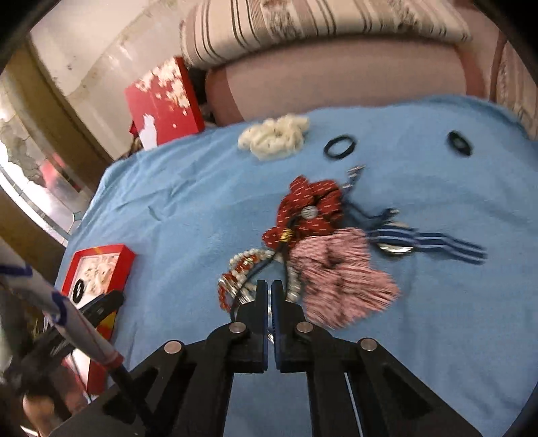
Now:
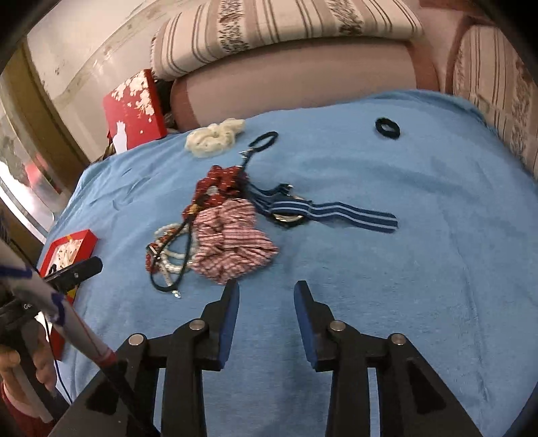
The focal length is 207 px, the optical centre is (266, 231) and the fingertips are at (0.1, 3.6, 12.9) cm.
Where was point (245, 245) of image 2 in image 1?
[369, 288]
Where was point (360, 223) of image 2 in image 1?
[458, 256]
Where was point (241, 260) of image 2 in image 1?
[364, 305]
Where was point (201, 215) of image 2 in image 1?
[305, 247]
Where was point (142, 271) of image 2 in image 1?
[214, 308]
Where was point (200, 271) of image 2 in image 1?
[313, 317]
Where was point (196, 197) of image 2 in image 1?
[285, 218]
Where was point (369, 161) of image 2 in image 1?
[452, 182]
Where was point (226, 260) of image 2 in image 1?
[345, 305]
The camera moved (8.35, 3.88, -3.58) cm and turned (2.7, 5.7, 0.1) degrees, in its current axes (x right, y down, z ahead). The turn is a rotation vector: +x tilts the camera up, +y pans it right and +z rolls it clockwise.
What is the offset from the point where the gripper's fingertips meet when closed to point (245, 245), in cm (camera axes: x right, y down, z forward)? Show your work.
In image 1: (369, 288)
Lens distortion: too large to triangulate
Depth ≈ 17.9 cm
Right of the camera = (x - centre x) * depth / focal length = (245 - 266) * 17.9 / 207 = -1.8 cm
Down from the camera = (y - centre y) * depth / focal length = (245 - 231) * 17.9 / 207 = 1.2 cm
Offset = (right, down, depth) - fingertips = (-1.8, 1.2, 17.9) - (0.1, 3.6, 12.9) = (-1.9, -2.4, 5.0) cm
If I closed now, would that point be between the fingertips? no
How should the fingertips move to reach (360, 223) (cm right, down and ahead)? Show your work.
In image 1: (458, 256)
Lens distortion: too large to triangulate
Depth ≈ 18.9 cm
Right of the camera ≈ 9.3 cm
Down from the camera ≈ -0.8 cm
Offset = (right, down, depth) - fingertips = (9.3, -0.8, 18.9) - (0.1, 3.6, 12.9) = (9.2, -4.4, 6.0) cm
If I closed now, would that point be between the fingertips? no
